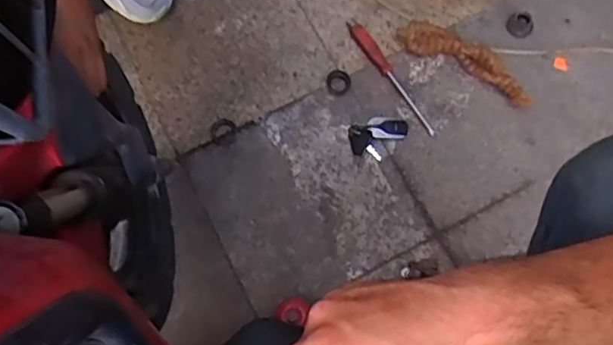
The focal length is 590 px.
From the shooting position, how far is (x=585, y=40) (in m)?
1.007

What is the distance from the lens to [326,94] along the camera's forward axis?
95.3 cm

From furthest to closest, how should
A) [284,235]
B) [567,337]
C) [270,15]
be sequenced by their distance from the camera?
[270,15] → [284,235] → [567,337]

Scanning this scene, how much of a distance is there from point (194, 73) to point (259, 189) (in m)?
0.225

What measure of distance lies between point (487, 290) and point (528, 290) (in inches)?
0.92

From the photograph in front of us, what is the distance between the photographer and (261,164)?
36.63 inches

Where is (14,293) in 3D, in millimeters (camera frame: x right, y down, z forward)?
(-130, 54, 268)

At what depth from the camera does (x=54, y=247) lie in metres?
0.333

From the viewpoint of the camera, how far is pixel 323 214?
903 mm

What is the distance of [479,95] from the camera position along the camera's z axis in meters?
0.958

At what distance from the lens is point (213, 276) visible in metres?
0.878

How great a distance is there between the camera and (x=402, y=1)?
0.992 m

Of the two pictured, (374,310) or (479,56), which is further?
(479,56)

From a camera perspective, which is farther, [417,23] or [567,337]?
[417,23]

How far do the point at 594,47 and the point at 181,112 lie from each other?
2.337 ft

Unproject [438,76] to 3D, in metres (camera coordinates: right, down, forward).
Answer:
(0.217, -0.159, 0.964)

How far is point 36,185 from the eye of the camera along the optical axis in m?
0.459

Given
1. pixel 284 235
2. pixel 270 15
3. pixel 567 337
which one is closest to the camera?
pixel 567 337

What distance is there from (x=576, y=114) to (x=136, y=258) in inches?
27.55

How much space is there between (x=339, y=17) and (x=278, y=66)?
0.133m

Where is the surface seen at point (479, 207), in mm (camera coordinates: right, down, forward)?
(269, 54, 912)

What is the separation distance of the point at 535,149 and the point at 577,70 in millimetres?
171
